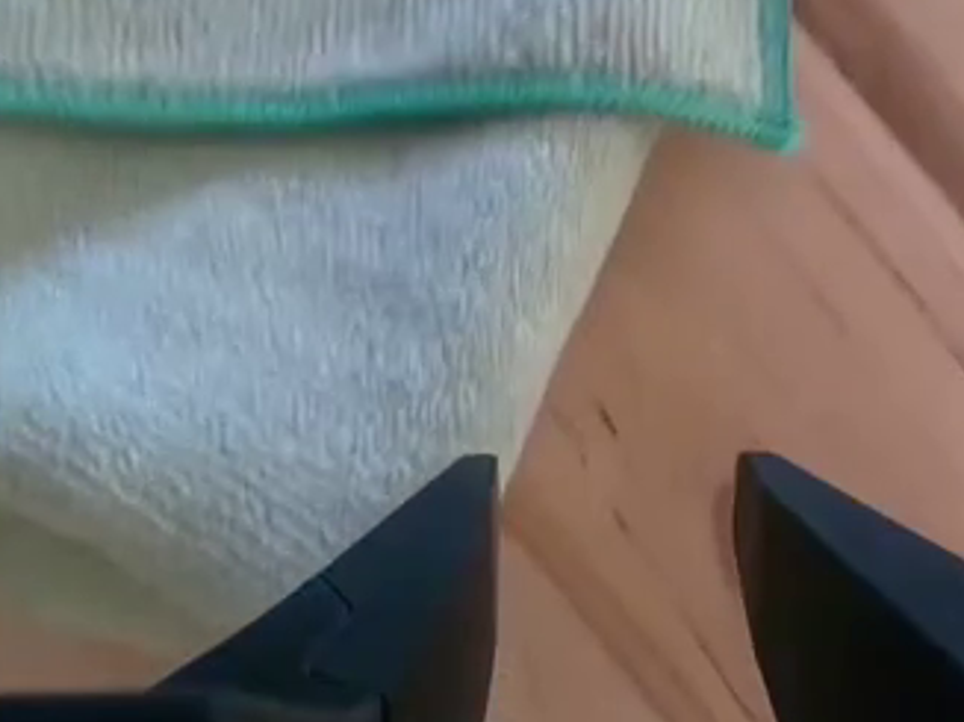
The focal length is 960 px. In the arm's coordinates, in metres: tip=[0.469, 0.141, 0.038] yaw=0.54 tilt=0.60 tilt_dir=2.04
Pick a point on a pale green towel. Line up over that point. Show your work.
Pale green towel: pixel (140, 240)
Spot straight below the gripper: (588, 509)
Error right in the picture ~ -0.069 m
Error up in the picture ~ 0.040 m
Picture right, in the arm's axes = (cos(yaw), sin(yaw)) = (cos(0.54), sin(0.54)) = (0.858, 0.514)
Picture up, in the arm's axes = (-sin(yaw), cos(yaw)) = (-0.514, 0.858)
Move = error right * picture right + error up * picture up = -0.069 * (0.858, 0.514) + 0.040 * (-0.514, 0.858) = (-0.080, -0.001) m
New position = tip + move = (0.469, 0.141) + (-0.080, -0.001) = (0.389, 0.140) m
Length of the move = sqrt((-0.080)**2 + (-0.001)**2) = 0.080 m
Lined up already (within 0.02 m)? 0.080 >= 0.02, so no
